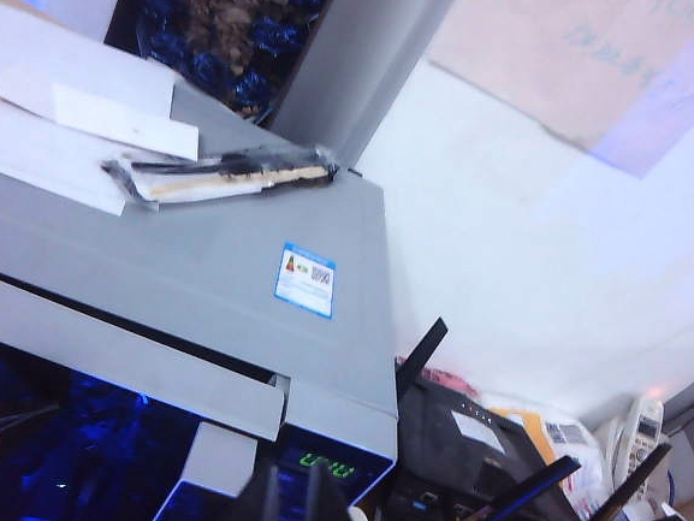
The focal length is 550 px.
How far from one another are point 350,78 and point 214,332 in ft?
1.834

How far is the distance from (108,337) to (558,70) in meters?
0.509

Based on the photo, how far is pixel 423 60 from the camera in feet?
1.915

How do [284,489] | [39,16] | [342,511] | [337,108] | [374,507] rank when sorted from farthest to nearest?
[337,108] > [374,507] > [39,16] > [284,489] > [342,511]

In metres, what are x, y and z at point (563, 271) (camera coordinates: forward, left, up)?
(0.723, -0.285, -0.014)

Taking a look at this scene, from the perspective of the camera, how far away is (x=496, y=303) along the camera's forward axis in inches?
30.16

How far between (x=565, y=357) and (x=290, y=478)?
58.5 centimetres

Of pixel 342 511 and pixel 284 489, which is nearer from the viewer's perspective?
pixel 342 511

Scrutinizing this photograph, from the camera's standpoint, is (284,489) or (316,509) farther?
(284,489)

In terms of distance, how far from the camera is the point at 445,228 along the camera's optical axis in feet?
2.299

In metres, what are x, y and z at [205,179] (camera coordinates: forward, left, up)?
(0.414, 0.108, 0.061)

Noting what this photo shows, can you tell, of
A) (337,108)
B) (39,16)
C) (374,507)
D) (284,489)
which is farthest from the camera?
(337,108)

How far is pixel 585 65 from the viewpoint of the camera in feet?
1.871

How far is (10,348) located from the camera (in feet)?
0.874

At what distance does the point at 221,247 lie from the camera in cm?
38.7

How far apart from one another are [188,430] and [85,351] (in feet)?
0.224

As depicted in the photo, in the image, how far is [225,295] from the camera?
356 mm

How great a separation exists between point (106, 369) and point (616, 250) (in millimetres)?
628

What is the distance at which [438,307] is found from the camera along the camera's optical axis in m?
0.779

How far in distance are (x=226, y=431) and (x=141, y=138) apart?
23.8 cm

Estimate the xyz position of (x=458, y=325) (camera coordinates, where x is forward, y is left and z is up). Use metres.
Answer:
(0.795, -0.162, -0.094)

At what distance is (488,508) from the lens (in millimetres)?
537

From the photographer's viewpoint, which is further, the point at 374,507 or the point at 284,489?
the point at 374,507
